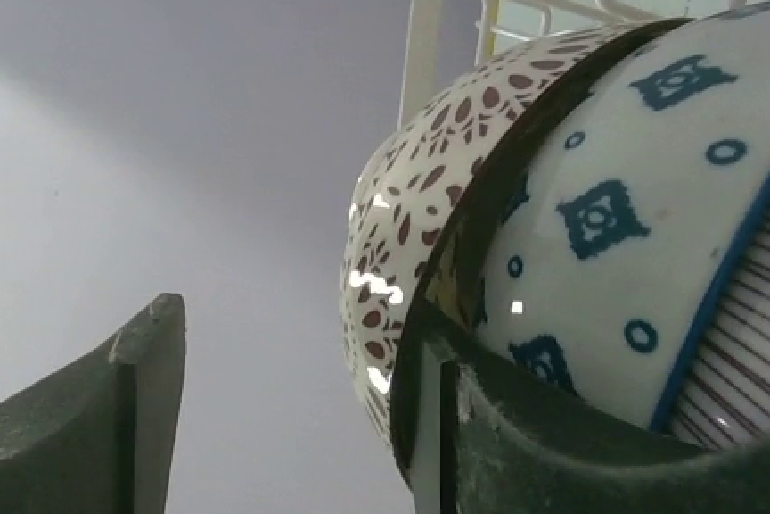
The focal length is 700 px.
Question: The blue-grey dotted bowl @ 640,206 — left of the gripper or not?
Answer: no

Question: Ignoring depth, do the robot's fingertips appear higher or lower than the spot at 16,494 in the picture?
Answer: higher

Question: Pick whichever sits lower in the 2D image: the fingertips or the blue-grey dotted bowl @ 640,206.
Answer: the fingertips

